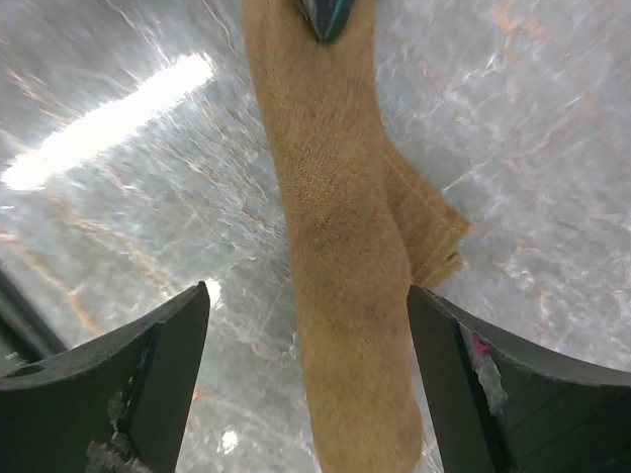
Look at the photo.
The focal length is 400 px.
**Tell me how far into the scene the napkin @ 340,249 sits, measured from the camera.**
Its depth is about 18.9 centimetres.

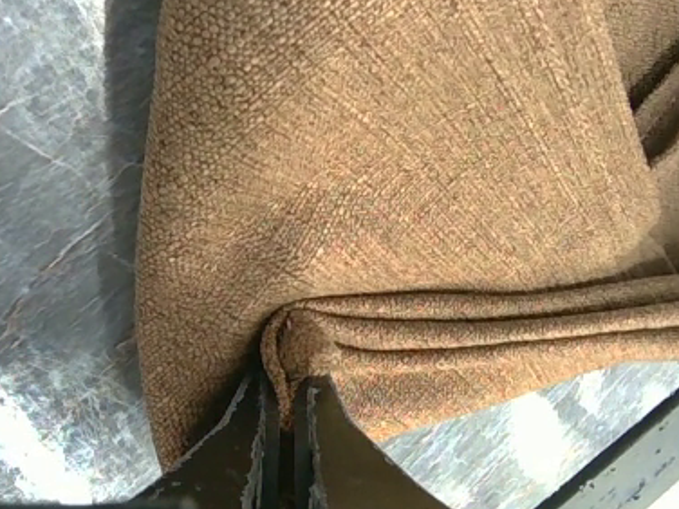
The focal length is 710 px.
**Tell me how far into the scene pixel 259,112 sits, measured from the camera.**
Its depth is about 11.1 centimetres.

